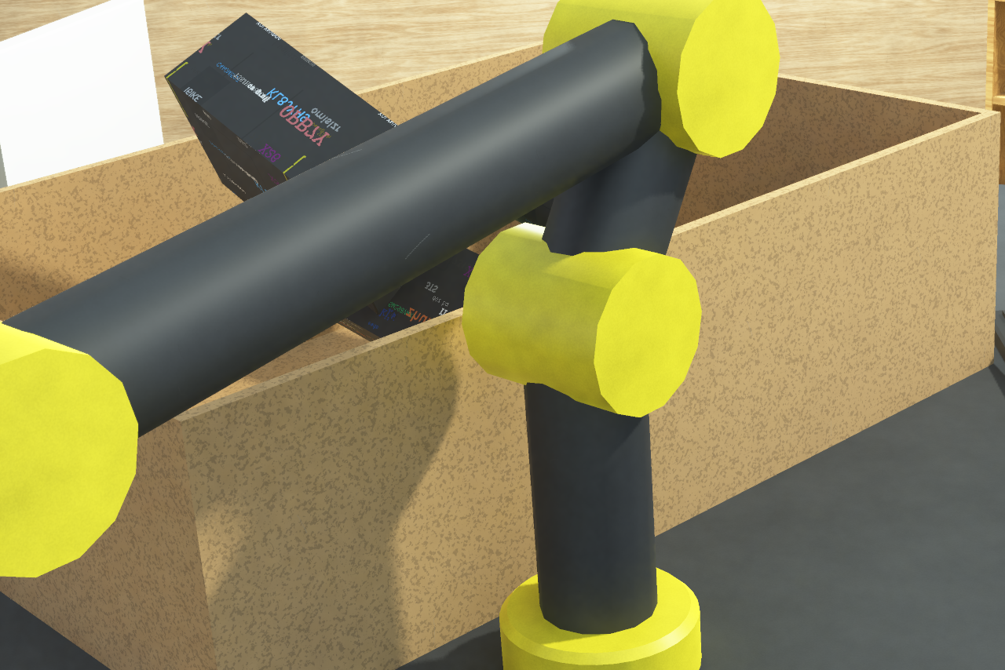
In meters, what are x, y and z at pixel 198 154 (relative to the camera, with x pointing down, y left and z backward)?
(-0.120, 0.203, -1.247)

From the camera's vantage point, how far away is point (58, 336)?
60.9 cm

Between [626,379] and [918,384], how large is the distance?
0.412 meters

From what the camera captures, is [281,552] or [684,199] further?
[684,199]

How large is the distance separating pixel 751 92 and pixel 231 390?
541 millimetres

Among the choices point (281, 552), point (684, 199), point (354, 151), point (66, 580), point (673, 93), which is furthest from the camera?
point (684, 199)

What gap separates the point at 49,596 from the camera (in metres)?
0.982

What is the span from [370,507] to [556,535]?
92 mm

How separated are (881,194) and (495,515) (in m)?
0.325

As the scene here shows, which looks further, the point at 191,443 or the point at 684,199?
the point at 684,199

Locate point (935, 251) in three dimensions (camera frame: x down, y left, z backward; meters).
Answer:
(-0.052, -0.267, -1.154)

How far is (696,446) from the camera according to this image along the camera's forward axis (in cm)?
104.5

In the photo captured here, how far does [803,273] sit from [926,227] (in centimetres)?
11.4

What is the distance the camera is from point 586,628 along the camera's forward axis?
2.885 ft

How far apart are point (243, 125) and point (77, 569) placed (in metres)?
0.265

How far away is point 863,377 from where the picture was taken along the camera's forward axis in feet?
3.723

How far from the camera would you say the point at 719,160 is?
4.433 ft

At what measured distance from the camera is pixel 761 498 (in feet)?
3.520

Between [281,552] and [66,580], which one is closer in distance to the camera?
[281,552]

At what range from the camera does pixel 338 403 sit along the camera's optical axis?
86.5 centimetres

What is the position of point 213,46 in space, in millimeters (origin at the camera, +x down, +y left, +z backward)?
(-167, 168, -1085)

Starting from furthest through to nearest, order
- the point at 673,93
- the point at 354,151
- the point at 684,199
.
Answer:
the point at 684,199
the point at 673,93
the point at 354,151

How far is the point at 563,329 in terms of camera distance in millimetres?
810
